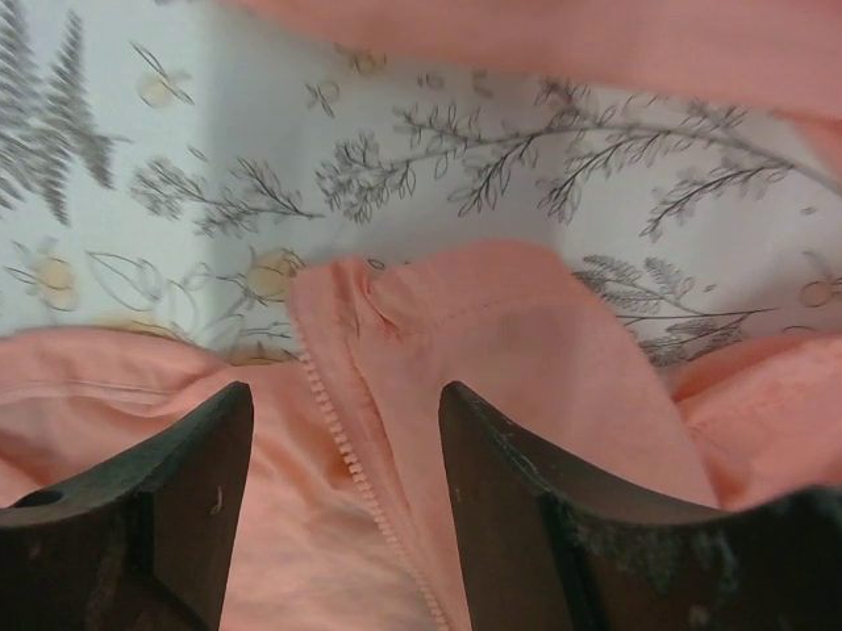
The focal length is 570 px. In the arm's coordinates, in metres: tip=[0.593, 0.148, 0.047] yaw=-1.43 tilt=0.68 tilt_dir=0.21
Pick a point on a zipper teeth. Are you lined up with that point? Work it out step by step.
Zipper teeth: pixel (324, 401)
Where the gripper would land if it went straight down: (350, 365)
Offset right in the picture ≈ -0.008 m
Offset up in the picture ≈ -0.012 m
Picture right, in the arm's axes = (cos(yaw), sin(yaw)) = (cos(-1.43), sin(-1.43)) = (0.140, -0.990)
Picture up, in the arm's axes = (-sin(yaw), cos(yaw)) = (0.990, 0.140)
Move = offset right · picture right + offset up · picture up = -0.008 · (0.140, -0.990) + (-0.012) · (0.990, 0.140) = (-0.013, 0.006) m
Goal = tip + move = (0.593, 0.148) + (-0.013, 0.006) = (0.580, 0.154) m
Distance to move = √((-0.013)² + 0.006²) = 0.014 m
Lined up (within 0.02 m)? 0.014 < 0.02, so yes
